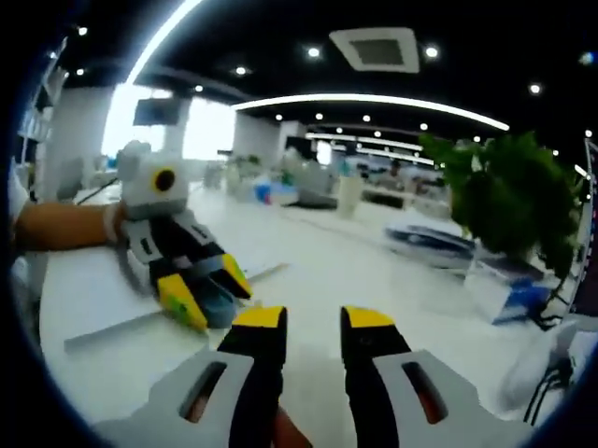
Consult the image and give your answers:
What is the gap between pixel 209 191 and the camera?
2.350ft

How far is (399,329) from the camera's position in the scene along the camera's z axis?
0.148 m

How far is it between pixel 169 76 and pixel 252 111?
2837 mm

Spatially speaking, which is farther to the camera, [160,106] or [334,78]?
[334,78]

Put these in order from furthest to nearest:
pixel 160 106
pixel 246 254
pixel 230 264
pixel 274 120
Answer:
pixel 274 120, pixel 160 106, pixel 246 254, pixel 230 264

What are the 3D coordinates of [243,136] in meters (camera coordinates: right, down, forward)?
(-1.865, -2.266, 5.048)

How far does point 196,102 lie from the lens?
11.921 ft

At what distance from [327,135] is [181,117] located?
3.852m

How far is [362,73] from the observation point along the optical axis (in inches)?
106.91

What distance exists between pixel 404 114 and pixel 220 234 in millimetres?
5131

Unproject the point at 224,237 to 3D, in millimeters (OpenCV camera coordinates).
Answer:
(-142, 34, 309)

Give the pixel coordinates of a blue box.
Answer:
(519, 299)

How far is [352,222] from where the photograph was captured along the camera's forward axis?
536 millimetres

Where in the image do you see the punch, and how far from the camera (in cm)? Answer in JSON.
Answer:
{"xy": [217, 301], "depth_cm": 12.9}

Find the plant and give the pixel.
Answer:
[509, 191]

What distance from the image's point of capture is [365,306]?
183 millimetres

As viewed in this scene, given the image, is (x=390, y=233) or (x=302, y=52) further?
(x=302, y=52)

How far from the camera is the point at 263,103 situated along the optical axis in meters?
4.313

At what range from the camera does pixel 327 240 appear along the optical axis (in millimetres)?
371

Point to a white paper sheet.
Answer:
[103,303]

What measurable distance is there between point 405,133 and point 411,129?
7.92 inches
